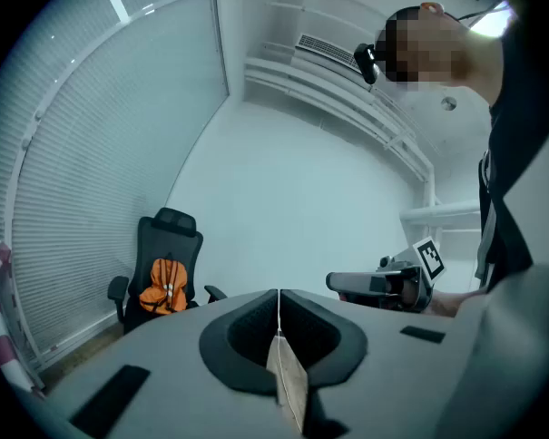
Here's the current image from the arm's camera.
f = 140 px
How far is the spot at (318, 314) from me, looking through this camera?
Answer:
6.5 centimeters.
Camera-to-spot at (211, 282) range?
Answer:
112.4 centimeters.
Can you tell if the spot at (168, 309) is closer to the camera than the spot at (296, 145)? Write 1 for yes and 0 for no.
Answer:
1
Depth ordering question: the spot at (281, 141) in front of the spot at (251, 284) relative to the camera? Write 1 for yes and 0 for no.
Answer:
0
